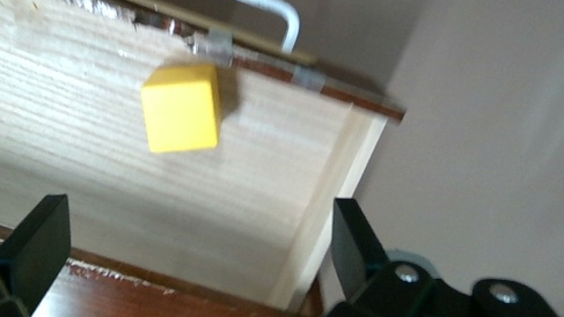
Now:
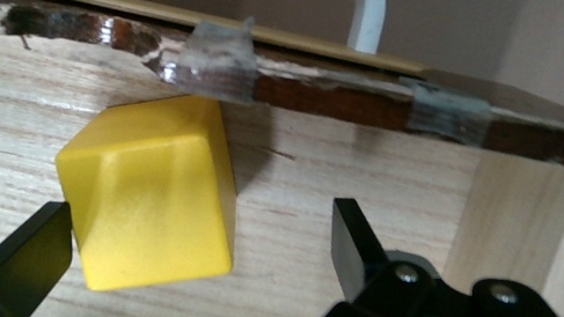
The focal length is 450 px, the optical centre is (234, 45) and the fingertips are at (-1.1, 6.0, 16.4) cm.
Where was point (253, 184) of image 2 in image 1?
[231, 113]
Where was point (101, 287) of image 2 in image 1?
[156, 150]
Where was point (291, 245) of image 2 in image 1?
[244, 146]
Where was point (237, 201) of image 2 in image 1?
[223, 121]
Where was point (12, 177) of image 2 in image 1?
[99, 91]
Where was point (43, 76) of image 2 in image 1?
[124, 40]
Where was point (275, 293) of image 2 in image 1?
[232, 171]
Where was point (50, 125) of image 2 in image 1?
[124, 66]
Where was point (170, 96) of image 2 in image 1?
[195, 62]
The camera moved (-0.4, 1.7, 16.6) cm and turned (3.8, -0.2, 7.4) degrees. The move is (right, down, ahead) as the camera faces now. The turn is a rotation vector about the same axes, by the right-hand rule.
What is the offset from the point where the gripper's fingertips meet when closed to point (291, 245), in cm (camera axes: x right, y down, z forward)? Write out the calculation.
In image 1: (244, 146)
Lens distortion: small
Corrected for the turn = (244, 146) rotated by (-3.8, 0.2, -7.4) degrees = (261, 176)
Parallax in y = 176 - 245 = -69 px
Pixels from centre = 176 - 45 = 131 px
Depth = (focal length * move down - pixels from centre * move ahead) / parallax = (450 * 1.7 - 131 * 16.6) / (-69) = (765 - 2174.6) / (-69) = -1409.6 / (-69) = 20.4 cm
Right of the camera = (x - centre x) * depth / focal length = (291 - 234) * 20.4 / 450 = 2.6 cm
Down from the camera = (y - centre y) * depth / focal length = (245 - 45) * 20.4 / 450 = 9.1 cm
From the fingertips = (right, down, depth) - fingertips = (2.6, 9.1, 20.4) - (-1.1, 6.0, 16.4) = (3.7, 3.1, 4.0) cm
Would closing now pinch that exact spot? no
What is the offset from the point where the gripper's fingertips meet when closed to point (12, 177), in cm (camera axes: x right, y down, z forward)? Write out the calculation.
In image 1: (99, 91)
Lens distortion: small
Corrected for the turn = (99, 91) rotated by (-3.8, 0.2, -7.4) degrees = (108, 138)
Parallax in x = 108 - 12 = 96 px
Pixels from centre = 108 - 234 = -126 px
Depth = (focal length * move right - pixels from centre * move ahead) / parallax = (450 * (-0.4) - (-126) * 16.6) / 96 = (-180 - (-2091.6)) / 96 = 1911.6 / 96 = 19.9 cm
Right of the camera = (x - centre x) * depth / focal length = (12 - 234) * 19.9 / 450 = -9.8 cm
Down from the camera = (y - centre y) * depth / focal length = (177 - 45) * 19.9 / 450 = 5.8 cm
From the fingertips = (right, down, depth) - fingertips = (-9.8, 5.8, 19.9) - (-1.1, 6.0, 16.4) = (-8.7, -0.2, 3.5) cm
Would closing now pinch that exact spot? no
